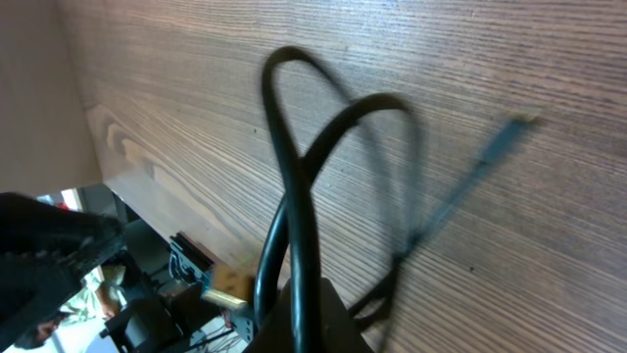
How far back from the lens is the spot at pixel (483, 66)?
Approximately 18.7 centimeters
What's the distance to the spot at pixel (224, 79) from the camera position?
Approximately 35.5 centimeters
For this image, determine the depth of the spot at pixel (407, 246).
Approximately 26.4 centimeters
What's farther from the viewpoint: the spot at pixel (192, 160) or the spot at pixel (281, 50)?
The spot at pixel (192, 160)
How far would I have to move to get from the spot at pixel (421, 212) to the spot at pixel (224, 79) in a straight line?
Approximately 25.2 centimeters
